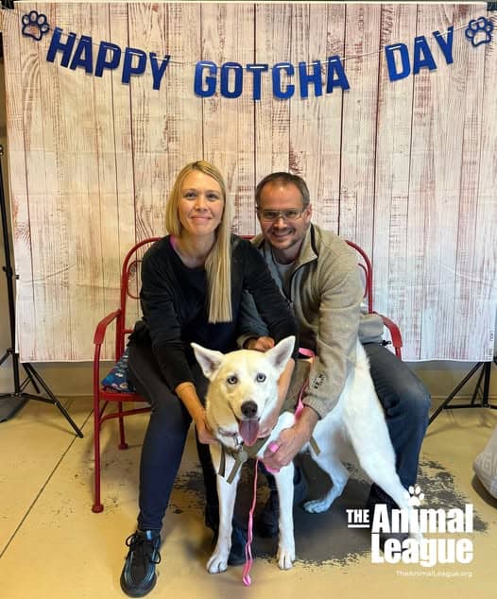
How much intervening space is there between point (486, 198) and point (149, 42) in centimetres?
177

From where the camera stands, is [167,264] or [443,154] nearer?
[167,264]

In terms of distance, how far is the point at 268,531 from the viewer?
200cm

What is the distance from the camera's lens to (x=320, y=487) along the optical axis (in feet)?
7.58

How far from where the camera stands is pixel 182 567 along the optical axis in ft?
6.00

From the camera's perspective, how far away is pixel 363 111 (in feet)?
8.66

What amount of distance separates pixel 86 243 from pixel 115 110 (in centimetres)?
66

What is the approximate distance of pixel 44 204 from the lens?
2713mm

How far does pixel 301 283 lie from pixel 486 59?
4.92 feet

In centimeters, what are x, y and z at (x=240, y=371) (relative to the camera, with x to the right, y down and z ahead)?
(-2, 21, 158)

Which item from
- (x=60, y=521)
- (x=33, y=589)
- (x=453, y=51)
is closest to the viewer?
(x=33, y=589)

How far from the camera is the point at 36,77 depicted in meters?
2.60

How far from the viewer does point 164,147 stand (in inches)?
105

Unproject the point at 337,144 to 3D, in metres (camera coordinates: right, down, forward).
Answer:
(0.43, -0.75, 2.67)

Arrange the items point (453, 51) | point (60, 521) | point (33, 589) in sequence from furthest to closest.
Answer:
1. point (453, 51)
2. point (60, 521)
3. point (33, 589)

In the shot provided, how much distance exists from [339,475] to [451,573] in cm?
49

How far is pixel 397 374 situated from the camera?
78.7 inches

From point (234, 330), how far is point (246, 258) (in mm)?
270

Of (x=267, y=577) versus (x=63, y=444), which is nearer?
(x=267, y=577)

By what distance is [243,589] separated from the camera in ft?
5.68

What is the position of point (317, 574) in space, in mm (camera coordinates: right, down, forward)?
(221, 887, 1790)

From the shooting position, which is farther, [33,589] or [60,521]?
[60,521]

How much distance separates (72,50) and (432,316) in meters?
2.17
